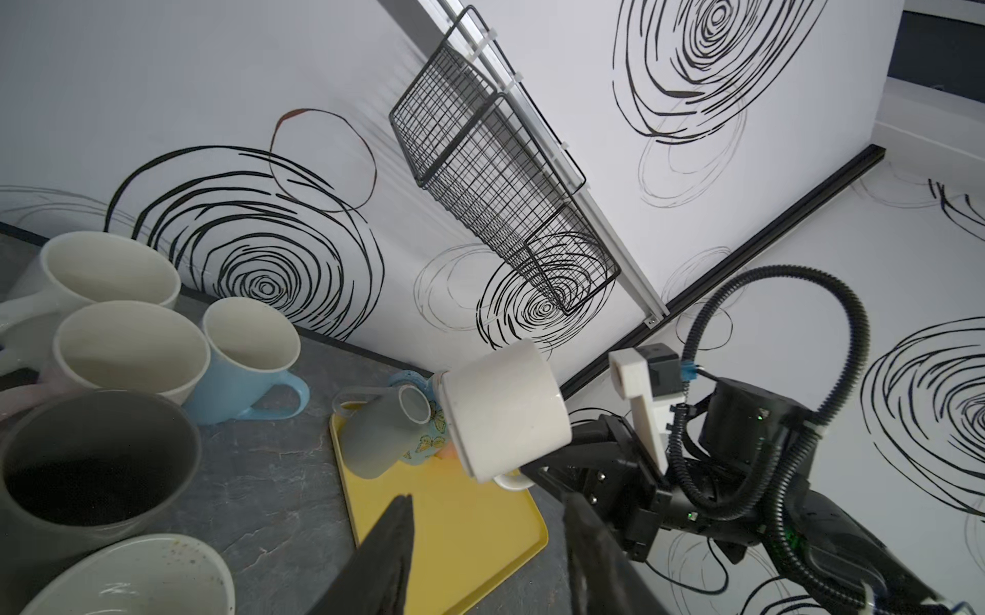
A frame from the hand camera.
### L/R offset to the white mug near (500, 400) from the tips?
Probably 11mm to the right.

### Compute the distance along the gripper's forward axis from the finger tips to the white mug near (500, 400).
Around 128mm forward.

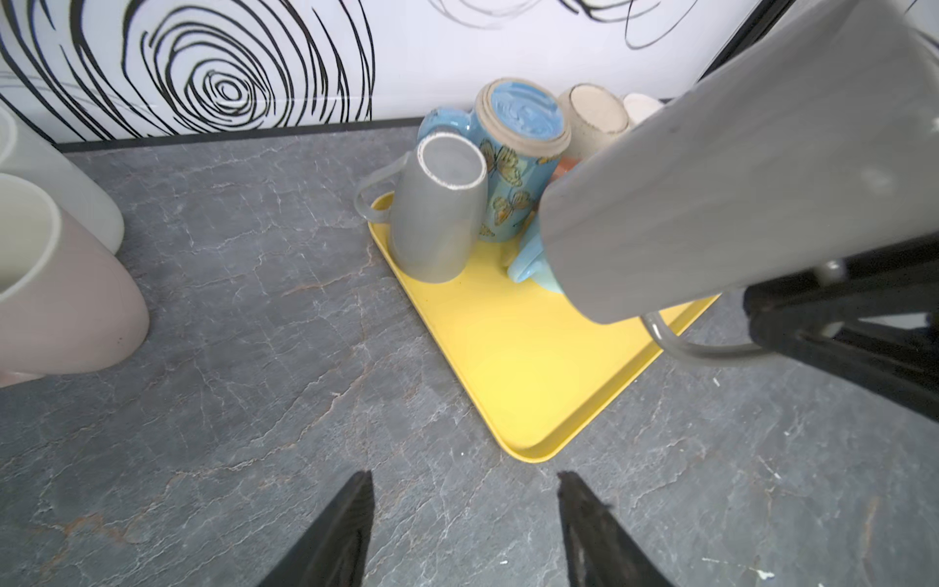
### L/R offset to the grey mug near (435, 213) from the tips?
Probably 19mm to the left.

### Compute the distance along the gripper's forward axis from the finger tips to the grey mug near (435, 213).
Around 180mm forward.

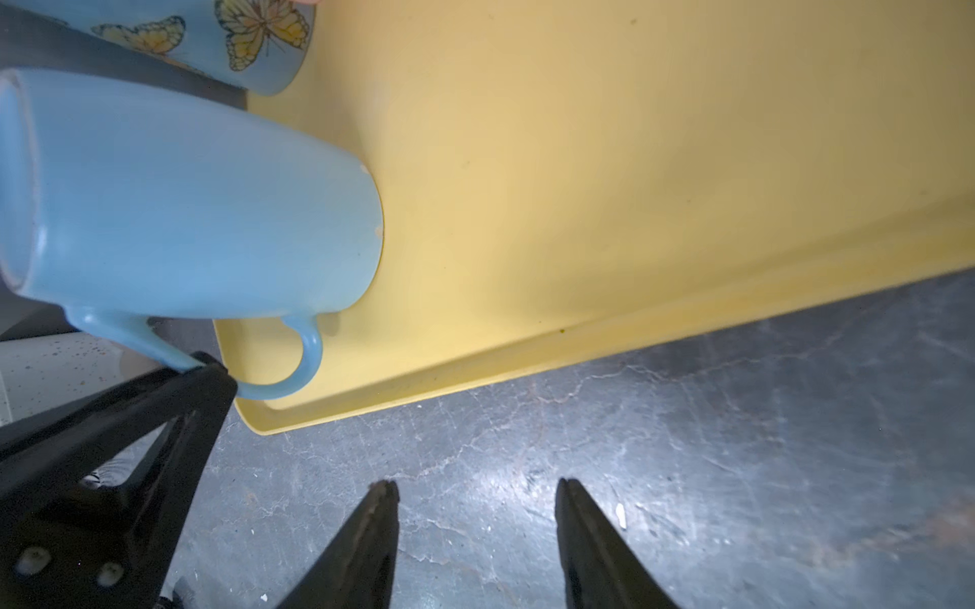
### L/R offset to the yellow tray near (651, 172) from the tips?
Probably 57mm to the right.

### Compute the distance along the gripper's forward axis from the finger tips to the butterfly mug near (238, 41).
Around 135mm forward.

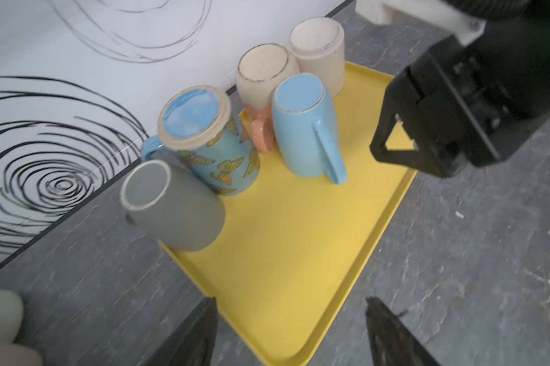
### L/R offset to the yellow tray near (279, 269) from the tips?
Probably 12mm to the left.

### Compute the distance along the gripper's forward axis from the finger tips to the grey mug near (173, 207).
Around 133mm forward.

